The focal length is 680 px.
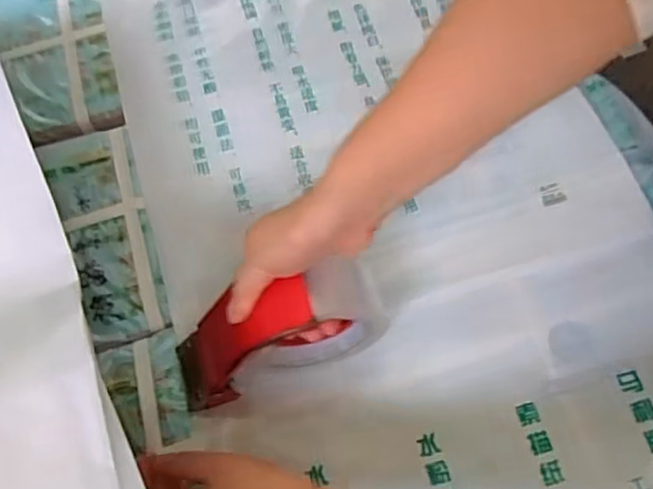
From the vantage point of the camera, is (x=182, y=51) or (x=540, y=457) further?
(x=182, y=51)

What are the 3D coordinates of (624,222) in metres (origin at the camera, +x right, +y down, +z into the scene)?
(0.242, -0.018, 0.550)

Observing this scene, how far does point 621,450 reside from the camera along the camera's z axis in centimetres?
49.0

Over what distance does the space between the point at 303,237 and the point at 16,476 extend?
19.2cm

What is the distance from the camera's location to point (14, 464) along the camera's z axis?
304 mm

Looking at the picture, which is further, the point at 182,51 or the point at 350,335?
the point at 182,51

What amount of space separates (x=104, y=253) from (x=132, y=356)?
0.10 m

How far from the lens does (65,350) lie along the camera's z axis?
346 millimetres

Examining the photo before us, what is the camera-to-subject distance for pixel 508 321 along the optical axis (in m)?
0.53

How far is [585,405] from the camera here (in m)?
0.50

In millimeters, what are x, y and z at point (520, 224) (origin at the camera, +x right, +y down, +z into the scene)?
(162, -17, 565)

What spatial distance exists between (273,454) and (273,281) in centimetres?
15.5

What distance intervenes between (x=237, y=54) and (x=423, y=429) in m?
0.39

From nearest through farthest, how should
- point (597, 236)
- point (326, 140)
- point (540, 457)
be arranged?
point (540, 457)
point (597, 236)
point (326, 140)

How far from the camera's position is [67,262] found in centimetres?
40.6

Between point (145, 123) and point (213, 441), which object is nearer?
point (213, 441)

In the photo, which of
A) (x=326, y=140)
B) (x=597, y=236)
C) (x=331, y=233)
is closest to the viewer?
(x=331, y=233)

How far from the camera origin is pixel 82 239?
1.956 ft

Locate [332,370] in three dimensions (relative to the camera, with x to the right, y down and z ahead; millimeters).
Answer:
(4, 99, 532)

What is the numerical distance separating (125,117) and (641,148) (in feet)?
1.54

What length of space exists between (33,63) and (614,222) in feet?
1.89

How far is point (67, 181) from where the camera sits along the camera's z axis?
2.040ft

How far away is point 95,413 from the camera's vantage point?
1.070 feet
